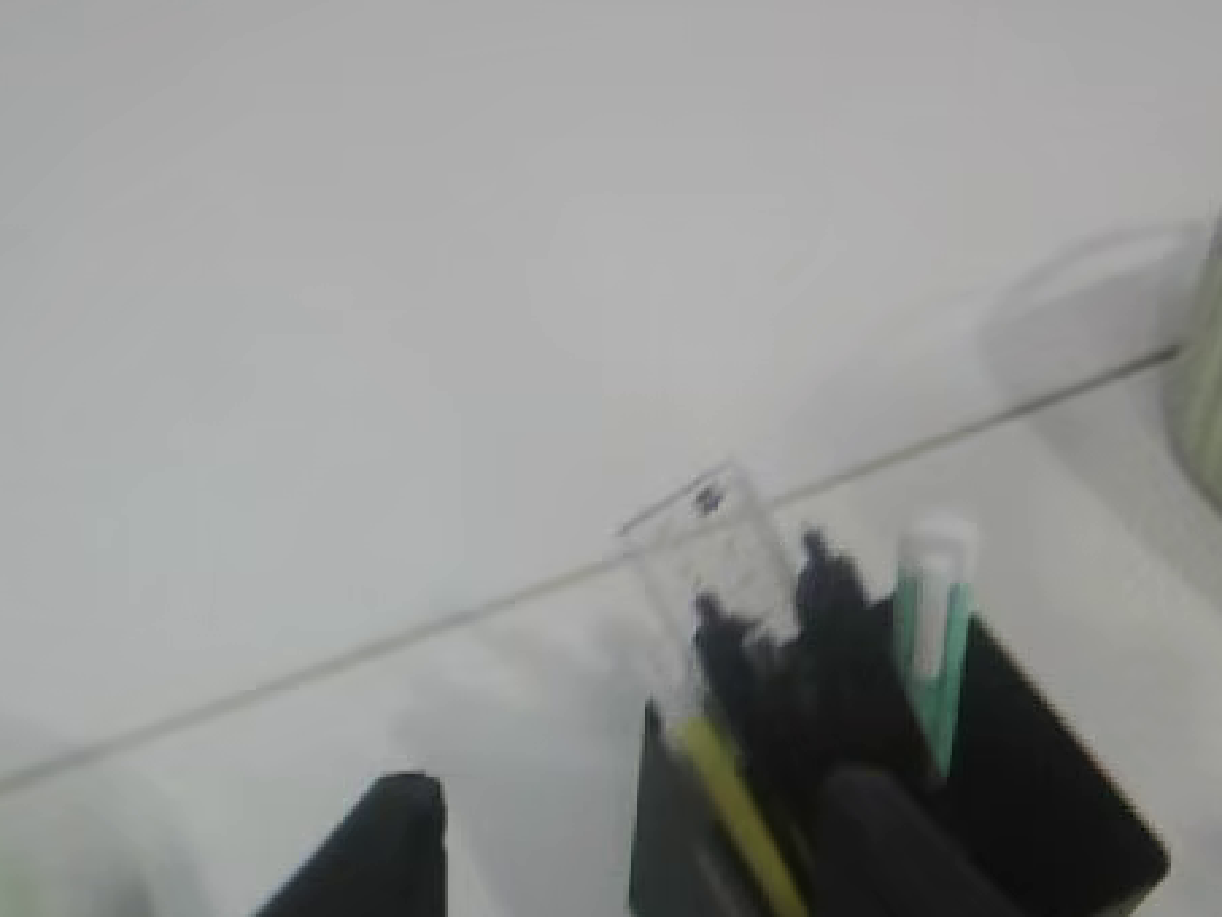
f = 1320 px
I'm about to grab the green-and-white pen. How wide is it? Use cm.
1.5cm.
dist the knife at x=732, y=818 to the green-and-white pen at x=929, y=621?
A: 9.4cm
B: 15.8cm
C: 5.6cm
C
